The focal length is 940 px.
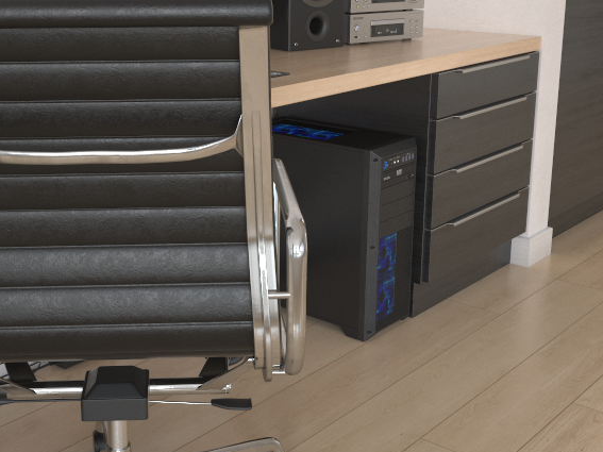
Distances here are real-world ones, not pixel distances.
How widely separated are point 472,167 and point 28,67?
1.78 m

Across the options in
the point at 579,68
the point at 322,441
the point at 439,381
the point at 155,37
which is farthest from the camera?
the point at 579,68

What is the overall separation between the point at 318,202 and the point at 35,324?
1281mm

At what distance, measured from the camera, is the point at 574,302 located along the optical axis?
289 centimetres

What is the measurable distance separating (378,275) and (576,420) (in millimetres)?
600

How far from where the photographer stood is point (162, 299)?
1379mm

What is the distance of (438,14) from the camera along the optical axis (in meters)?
3.16

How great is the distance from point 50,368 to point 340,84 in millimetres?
1015

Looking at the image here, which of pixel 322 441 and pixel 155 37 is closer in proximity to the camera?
pixel 155 37

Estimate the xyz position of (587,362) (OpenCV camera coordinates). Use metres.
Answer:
(0.72, 0.34, 2.50)

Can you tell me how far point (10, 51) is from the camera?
1.17 metres

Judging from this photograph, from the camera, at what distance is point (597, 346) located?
8.51ft

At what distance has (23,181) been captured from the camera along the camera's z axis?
4.23ft

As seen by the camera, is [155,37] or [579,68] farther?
[579,68]

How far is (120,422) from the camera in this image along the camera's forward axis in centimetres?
158

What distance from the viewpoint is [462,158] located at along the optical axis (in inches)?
106

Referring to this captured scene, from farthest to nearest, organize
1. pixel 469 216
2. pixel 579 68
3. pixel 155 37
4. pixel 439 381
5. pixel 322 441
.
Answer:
pixel 579 68
pixel 469 216
pixel 439 381
pixel 322 441
pixel 155 37

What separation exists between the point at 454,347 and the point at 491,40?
3.03 ft

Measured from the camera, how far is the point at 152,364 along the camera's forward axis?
240 cm

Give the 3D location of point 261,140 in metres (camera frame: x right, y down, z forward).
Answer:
(-0.06, -0.12, 1.28)

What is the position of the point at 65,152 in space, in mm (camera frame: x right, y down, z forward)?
(-307, -95, 1205)

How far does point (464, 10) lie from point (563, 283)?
926mm

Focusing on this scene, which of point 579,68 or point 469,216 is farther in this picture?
point 579,68
